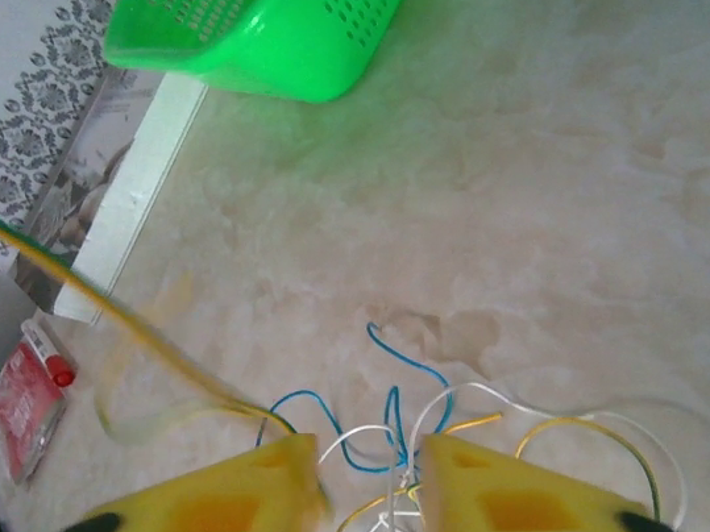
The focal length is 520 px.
Say which is more distant from the camera: the point at (190, 444) or the point at (235, 173). -> Farther: the point at (235, 173)
Would the point at (210, 327) be farther from the viewpoint than the point at (382, 361)? Answer yes or no. -> yes
how far away is the point at (83, 217) from the camera in this shot
Roughly is fine. -> Looks like 47 centimeters.
